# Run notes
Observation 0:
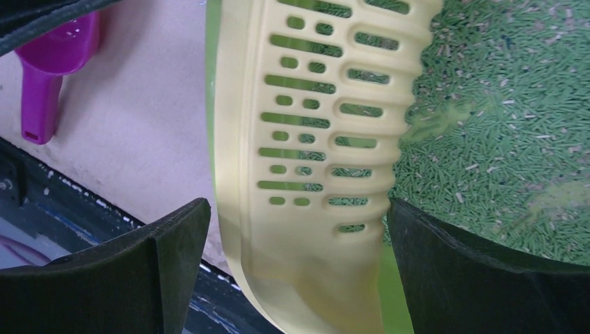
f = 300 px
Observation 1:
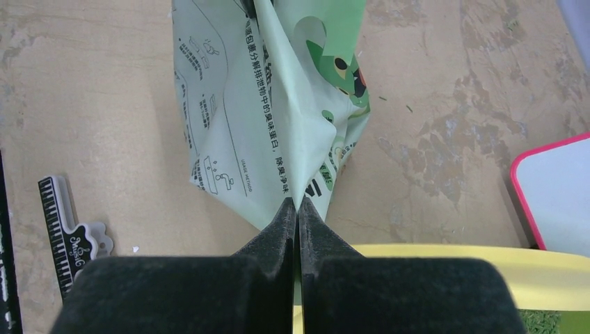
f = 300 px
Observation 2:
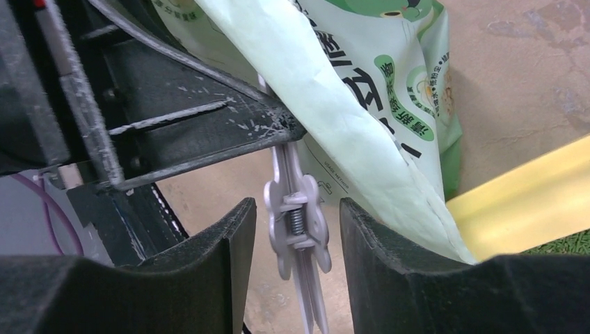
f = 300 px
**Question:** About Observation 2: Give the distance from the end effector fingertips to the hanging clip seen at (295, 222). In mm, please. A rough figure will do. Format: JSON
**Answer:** {"result_mm": 14}

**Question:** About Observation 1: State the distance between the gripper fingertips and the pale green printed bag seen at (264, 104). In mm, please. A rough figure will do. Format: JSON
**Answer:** {"result_mm": 56}

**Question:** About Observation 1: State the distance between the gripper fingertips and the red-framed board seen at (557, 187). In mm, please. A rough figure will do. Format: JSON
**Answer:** {"result_mm": 311}

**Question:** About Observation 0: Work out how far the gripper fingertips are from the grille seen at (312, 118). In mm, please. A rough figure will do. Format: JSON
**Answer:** {"result_mm": 52}

